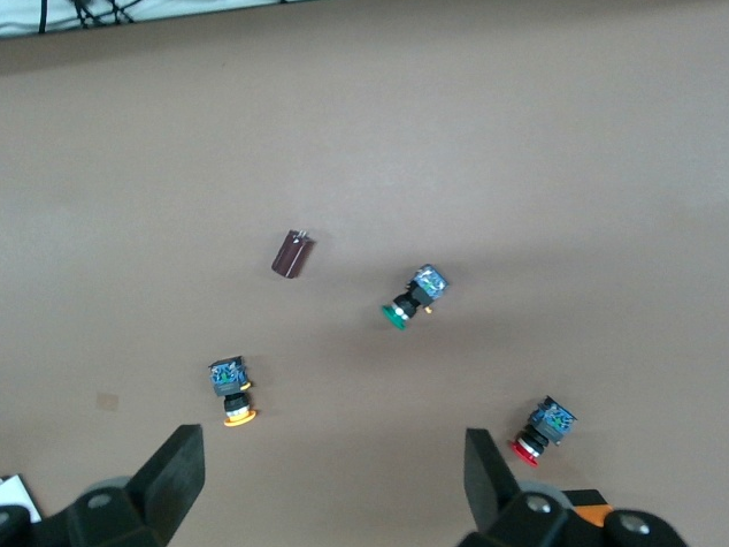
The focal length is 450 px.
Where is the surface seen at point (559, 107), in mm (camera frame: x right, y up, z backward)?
(219, 186, -495)

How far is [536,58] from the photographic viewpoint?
491 mm

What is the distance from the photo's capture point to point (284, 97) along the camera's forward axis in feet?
1.70

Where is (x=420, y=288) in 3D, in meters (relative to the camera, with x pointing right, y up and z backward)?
(0.063, -0.017, -0.504)

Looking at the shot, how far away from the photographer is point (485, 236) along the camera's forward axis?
51.8cm

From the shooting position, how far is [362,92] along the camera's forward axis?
509 mm

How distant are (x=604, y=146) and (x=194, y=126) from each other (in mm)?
474

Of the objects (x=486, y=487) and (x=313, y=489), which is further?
(x=313, y=489)

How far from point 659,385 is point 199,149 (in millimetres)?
617

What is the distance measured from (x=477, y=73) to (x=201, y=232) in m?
0.37

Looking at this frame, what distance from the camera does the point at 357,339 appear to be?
544mm

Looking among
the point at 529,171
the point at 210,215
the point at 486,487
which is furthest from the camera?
the point at 210,215

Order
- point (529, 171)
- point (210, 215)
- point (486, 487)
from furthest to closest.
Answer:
point (210, 215) > point (529, 171) > point (486, 487)

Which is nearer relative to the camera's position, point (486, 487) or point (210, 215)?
point (486, 487)

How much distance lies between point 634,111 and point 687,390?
332 millimetres

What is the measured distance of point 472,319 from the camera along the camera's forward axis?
1.740 feet

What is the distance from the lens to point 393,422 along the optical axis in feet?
1.81

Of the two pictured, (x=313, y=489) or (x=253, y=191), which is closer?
(x=253, y=191)

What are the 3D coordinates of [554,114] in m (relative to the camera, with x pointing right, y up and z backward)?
(0.214, 0.178, -0.496)

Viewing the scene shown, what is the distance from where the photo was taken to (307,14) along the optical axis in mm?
504

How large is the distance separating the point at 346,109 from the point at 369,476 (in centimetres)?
45.0

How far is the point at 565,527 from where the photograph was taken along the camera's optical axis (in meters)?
0.10

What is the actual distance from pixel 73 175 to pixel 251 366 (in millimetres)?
323
